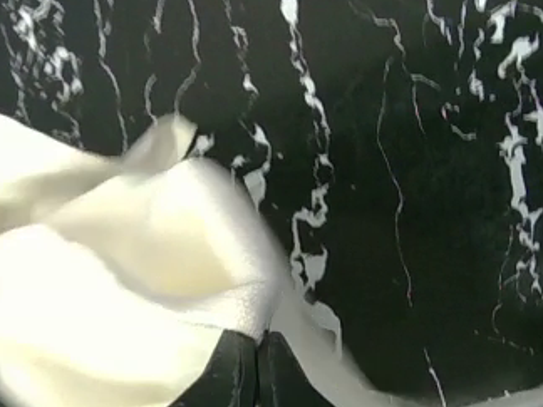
Prompt: Where along the depth axis is the surface at [212, 149], counting from the camera in metres?
Response: 0.409 metres.

Prompt: how far away is the surface at [466, 51] from the camera in this shot
In metres, please.
Response: 0.338 metres.

Prompt: The surface at [491, 54] and the surface at [191, 92]: which is further from the camera?
Response: The surface at [191, 92].

Prompt: Which is farther out, the surface at [473, 355] or the surface at [312, 170]?
Response: The surface at [312, 170].

